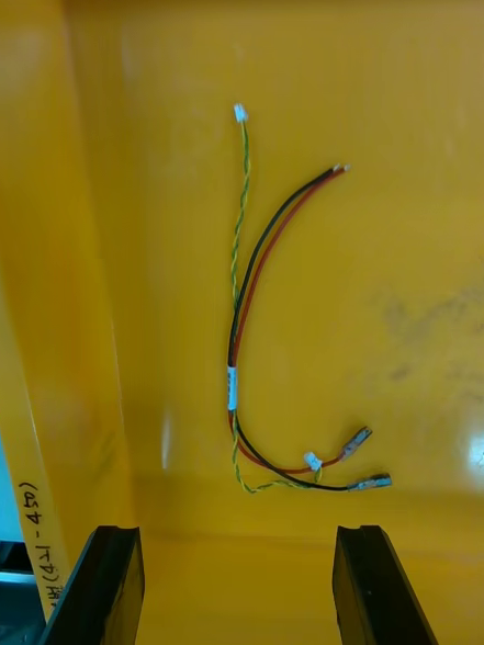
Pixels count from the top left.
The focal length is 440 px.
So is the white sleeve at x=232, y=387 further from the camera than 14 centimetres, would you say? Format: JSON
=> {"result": true}
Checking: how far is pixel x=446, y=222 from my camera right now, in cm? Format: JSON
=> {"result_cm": 17.5}
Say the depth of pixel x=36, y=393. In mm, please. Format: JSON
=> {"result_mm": 152}
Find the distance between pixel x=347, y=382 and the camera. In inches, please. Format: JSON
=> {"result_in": 8.1}
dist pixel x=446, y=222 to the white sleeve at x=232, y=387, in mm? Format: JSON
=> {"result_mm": 118}
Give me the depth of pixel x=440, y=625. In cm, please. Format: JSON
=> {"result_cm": 20.7}
